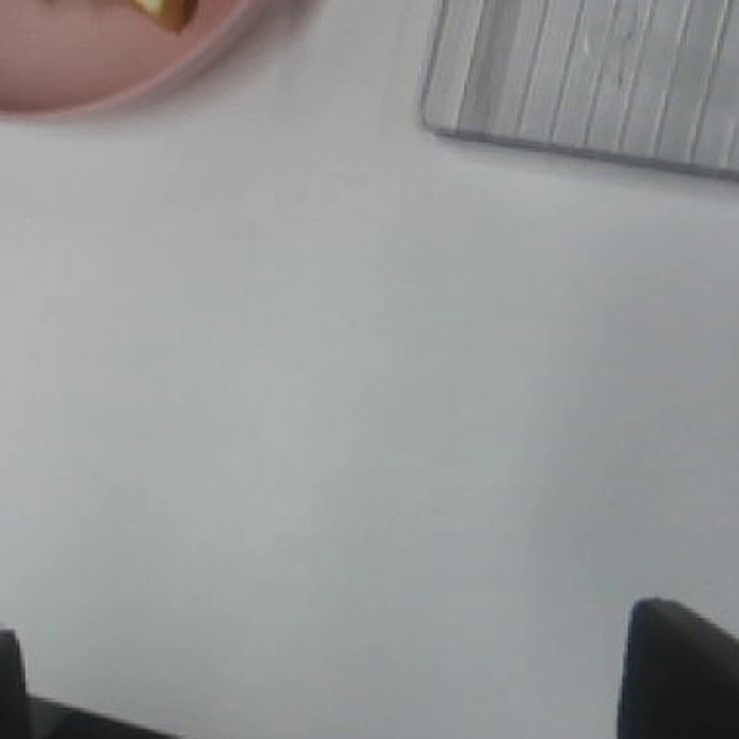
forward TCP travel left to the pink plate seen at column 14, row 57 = 27.3 centimeters
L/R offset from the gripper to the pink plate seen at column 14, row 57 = 9.8 centimeters to the left
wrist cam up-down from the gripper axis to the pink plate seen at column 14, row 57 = 7.2 centimeters up
